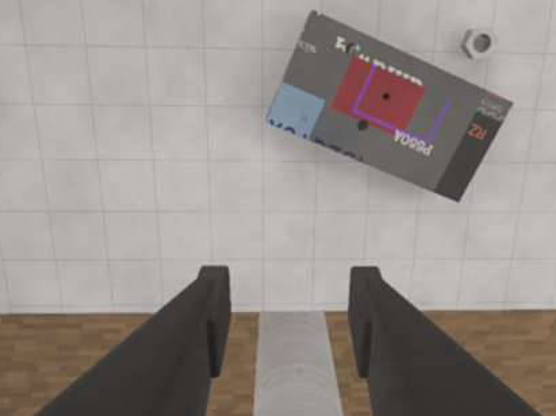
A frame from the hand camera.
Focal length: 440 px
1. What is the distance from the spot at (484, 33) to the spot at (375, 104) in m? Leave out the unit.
0.089
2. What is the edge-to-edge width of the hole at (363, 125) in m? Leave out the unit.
0.008
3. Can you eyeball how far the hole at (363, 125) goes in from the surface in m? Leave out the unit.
0.005
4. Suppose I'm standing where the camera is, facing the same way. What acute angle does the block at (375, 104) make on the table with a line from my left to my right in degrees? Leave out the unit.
23
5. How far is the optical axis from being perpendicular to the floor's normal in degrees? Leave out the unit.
70
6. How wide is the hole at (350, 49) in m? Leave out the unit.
0.007
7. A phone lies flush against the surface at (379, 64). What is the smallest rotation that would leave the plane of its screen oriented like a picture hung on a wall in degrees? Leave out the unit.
90
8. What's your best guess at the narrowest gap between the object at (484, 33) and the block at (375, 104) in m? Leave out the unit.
0.017
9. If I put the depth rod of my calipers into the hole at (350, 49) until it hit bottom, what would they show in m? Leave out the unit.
0.004
